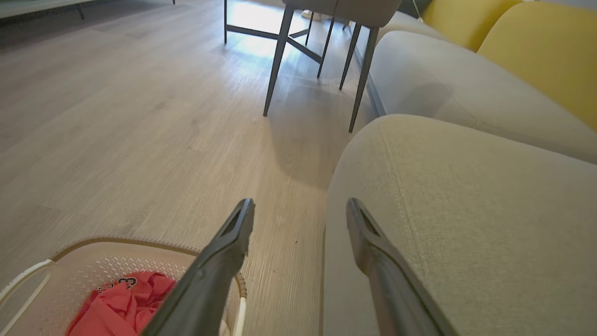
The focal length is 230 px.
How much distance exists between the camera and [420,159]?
1.004ft

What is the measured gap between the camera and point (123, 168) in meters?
0.665

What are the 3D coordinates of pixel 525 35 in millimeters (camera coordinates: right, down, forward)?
(1183, -683, 1128)

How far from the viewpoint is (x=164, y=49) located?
1.420m

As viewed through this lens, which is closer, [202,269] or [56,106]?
[202,269]

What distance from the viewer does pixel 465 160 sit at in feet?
0.993

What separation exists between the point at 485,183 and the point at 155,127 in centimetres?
94.4

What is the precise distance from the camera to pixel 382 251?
0.078 meters

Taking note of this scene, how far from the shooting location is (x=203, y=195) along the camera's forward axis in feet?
2.089

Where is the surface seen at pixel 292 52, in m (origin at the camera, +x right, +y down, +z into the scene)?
(-0.038, -0.878, 1.756)

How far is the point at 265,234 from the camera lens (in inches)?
22.73

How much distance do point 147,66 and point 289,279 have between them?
1.304 m

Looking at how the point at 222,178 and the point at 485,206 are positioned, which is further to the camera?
the point at 222,178

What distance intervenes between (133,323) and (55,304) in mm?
118

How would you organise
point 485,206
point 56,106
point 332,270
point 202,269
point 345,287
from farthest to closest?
1. point 56,106
2. point 332,270
3. point 345,287
4. point 485,206
5. point 202,269

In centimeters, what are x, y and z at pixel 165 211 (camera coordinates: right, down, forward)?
(-33.7, 11.4, 58.1)

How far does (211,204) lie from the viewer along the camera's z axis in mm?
620

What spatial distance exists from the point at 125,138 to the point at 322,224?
707 mm

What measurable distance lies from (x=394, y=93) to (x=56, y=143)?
3.983 feet

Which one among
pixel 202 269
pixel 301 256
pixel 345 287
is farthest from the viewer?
pixel 301 256

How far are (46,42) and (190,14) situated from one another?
1.289 meters

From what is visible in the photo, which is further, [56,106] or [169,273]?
[56,106]

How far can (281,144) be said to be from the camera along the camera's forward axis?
0.871 meters
